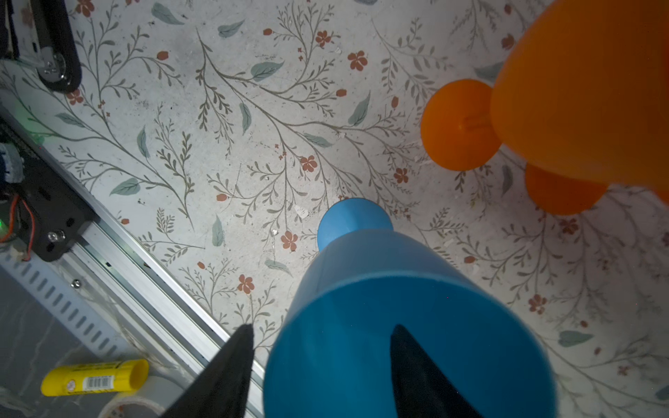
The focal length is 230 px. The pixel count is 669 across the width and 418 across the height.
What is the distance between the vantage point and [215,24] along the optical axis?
0.21 metres

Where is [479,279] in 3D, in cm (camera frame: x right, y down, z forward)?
(15.4, 7.0, 23.0)

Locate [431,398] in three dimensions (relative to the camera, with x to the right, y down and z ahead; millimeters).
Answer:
(30, 50, 64)

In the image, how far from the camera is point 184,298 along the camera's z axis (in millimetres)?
249

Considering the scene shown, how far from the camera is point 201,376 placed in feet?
0.21

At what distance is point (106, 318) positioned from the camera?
25.5 centimetres

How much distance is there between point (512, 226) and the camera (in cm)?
22.2

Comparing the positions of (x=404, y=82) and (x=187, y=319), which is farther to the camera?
(x=187, y=319)

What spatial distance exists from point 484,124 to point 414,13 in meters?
0.11

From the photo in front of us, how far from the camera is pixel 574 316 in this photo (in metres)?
0.23

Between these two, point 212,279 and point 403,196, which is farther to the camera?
point 212,279

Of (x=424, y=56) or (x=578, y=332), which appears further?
(x=578, y=332)

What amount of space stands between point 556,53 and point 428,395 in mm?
107

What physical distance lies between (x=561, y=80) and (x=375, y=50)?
163mm

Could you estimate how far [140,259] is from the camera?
0.25 meters

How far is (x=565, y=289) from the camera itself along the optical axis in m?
0.23

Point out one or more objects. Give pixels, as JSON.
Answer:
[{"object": "blue wine glass", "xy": [408, 318]}]
